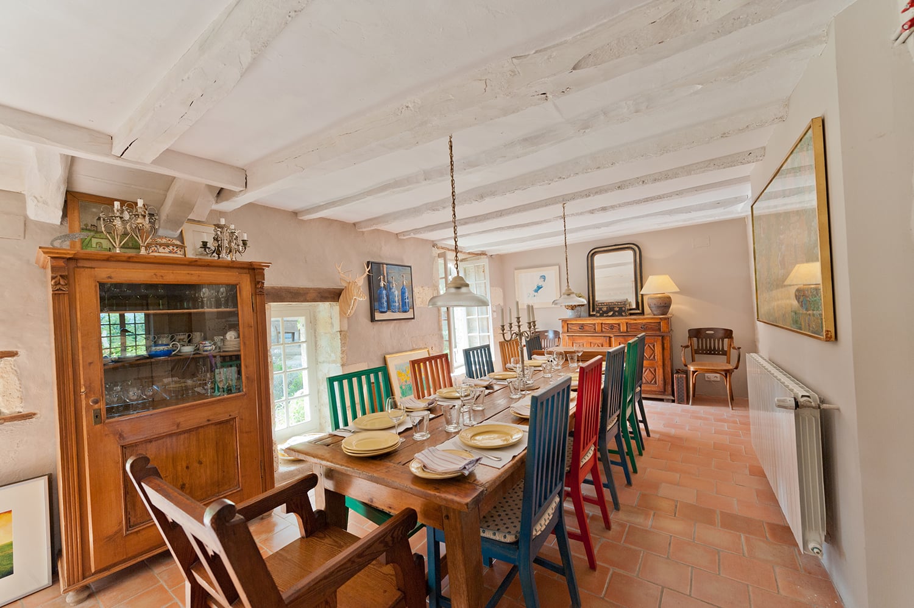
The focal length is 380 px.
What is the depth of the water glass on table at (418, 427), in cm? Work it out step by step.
Edge pixels: (419, 410), (419, 440)
Real size ≈ 15.0 cm
Size in pixels = 440 - 410 = 30 px
Distance = focal length × real size / size in pixels = 380 × 15.0 / 30 = 190.0 cm
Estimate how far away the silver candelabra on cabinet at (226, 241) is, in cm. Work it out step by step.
Edge pixels: (213, 226), (246, 250)
Real size ≈ 27.7 cm
Size in pixels = √((246 - 213)² + (250 - 226)²) = 41 px
Distance = focal length × real size / size in pixels = 380 × 27.7 / 41 = 256.7 cm
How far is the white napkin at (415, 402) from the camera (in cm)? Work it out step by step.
Edge pixels: (400, 403), (437, 400)
Real size ≈ 21.5 cm
Size in pixels = √((437 - 400)² + (403 - 400)²) = 37 px
Distance = focal length × real size / size in pixels = 380 × 21.5 / 37 = 220.8 cm
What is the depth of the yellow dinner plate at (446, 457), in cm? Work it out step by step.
Edge pixels: (410, 461), (476, 465)
Real size ≈ 24.8 cm
Size in pixels = √((476 - 410)² + (465 - 461)²) = 66 px
Distance = focal length × real size / size in pixels = 380 × 24.8 / 66 = 142.8 cm
